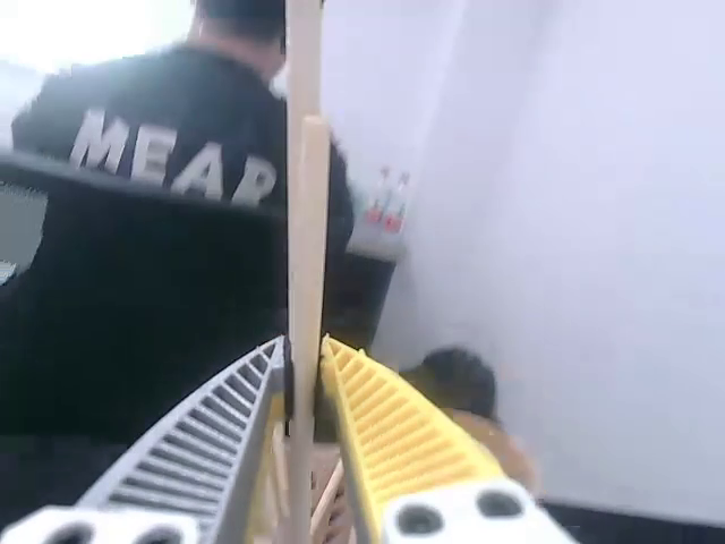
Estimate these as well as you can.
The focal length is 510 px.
How much larger is the depth of the spot at pixel column 555, row 338 than that of the spot at pixel column 636, row 346 in cm? 13.5
camera to the spot at pixel column 196, row 452 distance pls
Give it in cm. 8.9
Which one's further back, the spot at pixel column 415, row 162 or the spot at pixel column 611, row 356? spot at pixel column 415, row 162
The spot at pixel column 423, row 510 is how far from the camera in cm? 7.6
distance from camera to the spot at pixel column 392, row 147 in cm? 123.1
If I drew a straight line from the spot at pixel column 415, row 162 to the spot at pixel column 423, row 510, how long would it be in cm? 121.9
